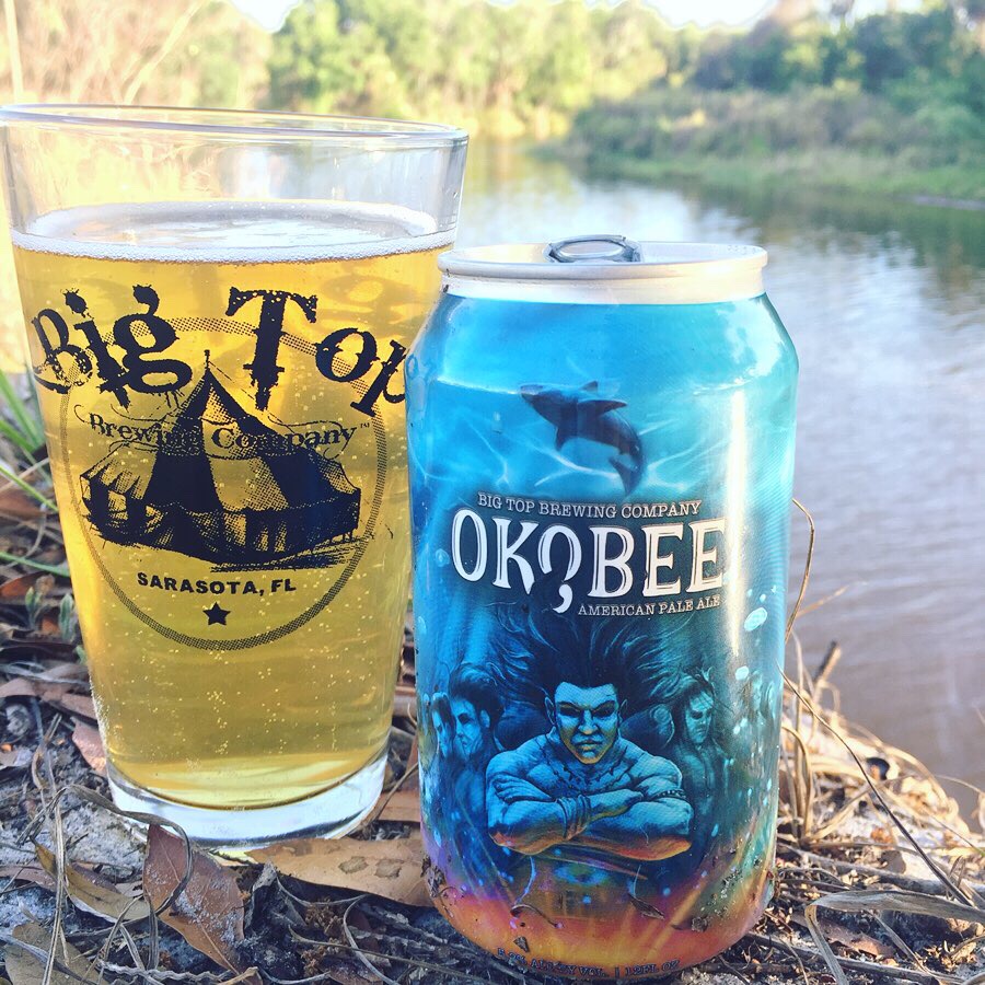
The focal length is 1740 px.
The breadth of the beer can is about six centimetres.
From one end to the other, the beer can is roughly twelve centimetres.
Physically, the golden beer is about eleven centimetres in length.
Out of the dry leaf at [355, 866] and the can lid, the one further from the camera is the dry leaf.
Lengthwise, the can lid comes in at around five centimetres.
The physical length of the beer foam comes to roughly eight centimetres.
